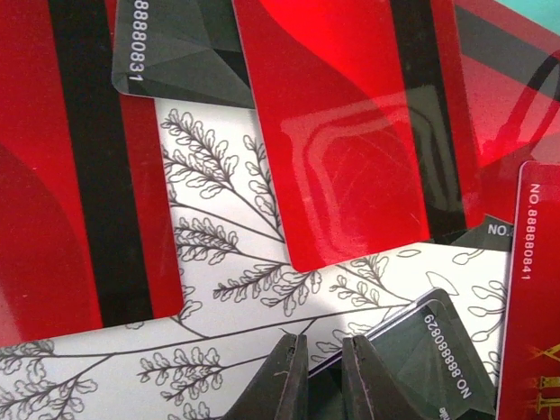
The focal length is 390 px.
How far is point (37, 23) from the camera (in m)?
0.08
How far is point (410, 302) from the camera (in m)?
0.10
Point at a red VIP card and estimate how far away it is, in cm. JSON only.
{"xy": [350, 71], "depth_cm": 9.3}
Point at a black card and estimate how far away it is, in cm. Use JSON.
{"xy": [178, 56], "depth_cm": 8.6}
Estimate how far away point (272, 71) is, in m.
0.09
